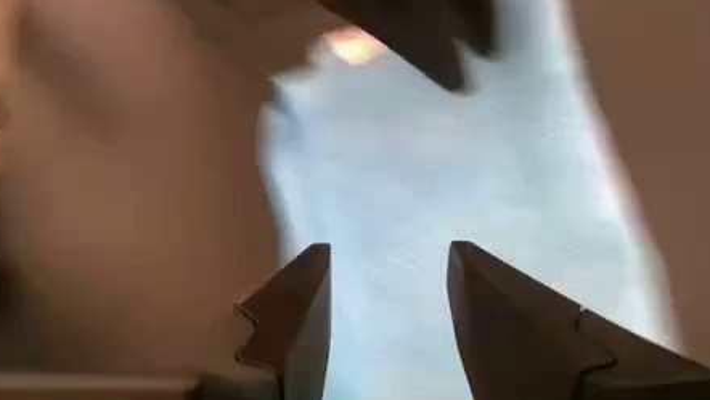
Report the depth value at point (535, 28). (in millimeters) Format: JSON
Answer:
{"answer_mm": 252}
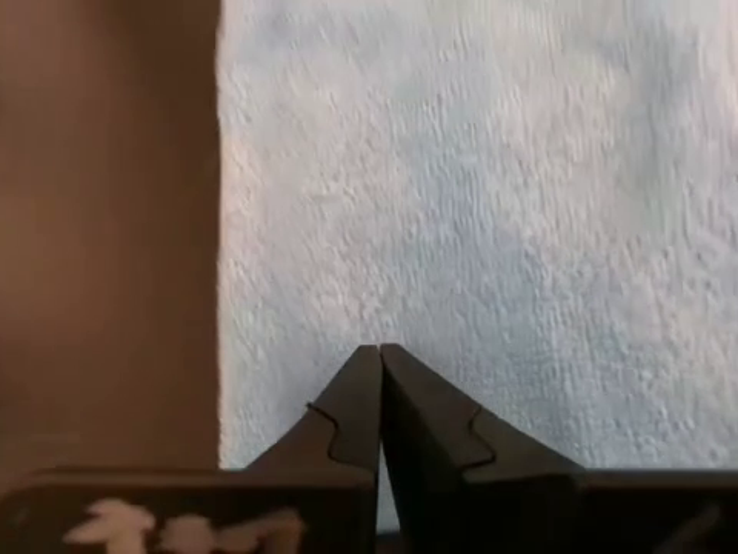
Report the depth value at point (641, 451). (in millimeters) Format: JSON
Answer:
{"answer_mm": 110}
